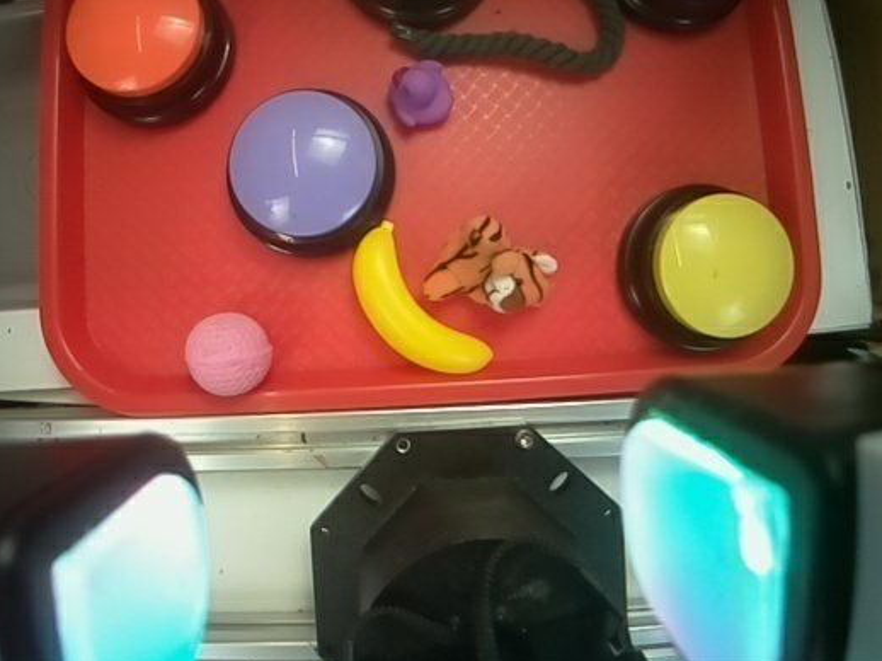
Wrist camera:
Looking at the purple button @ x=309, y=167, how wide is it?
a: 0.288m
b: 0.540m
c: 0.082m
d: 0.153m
c
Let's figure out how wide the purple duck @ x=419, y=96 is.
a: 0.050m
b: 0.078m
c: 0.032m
c
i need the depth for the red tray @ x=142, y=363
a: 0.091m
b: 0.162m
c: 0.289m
c
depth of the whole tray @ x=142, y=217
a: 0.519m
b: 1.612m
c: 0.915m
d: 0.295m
d
